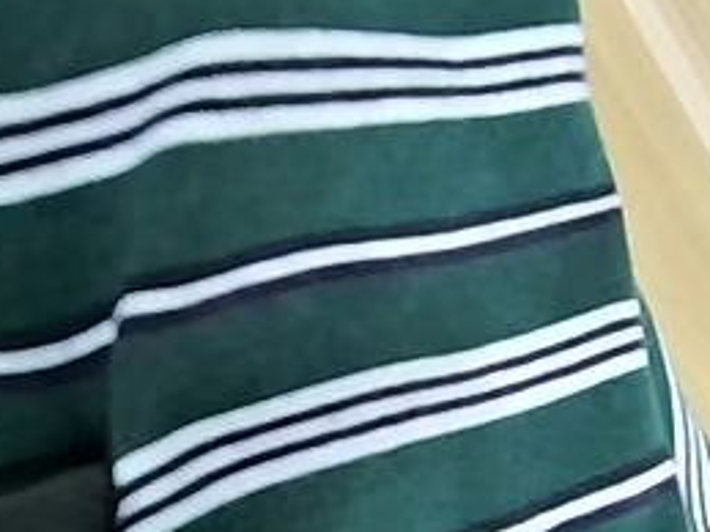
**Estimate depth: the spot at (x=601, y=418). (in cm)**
about 11.5 centimeters

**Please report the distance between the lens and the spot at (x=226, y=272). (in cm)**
about 9.9 centimeters

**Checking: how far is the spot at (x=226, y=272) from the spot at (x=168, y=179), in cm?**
about 1.2 centimeters

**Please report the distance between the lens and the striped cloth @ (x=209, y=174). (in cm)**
about 10.1 centimeters

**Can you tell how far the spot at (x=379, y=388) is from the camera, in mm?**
about 104 millimeters

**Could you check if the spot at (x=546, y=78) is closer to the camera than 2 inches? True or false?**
false

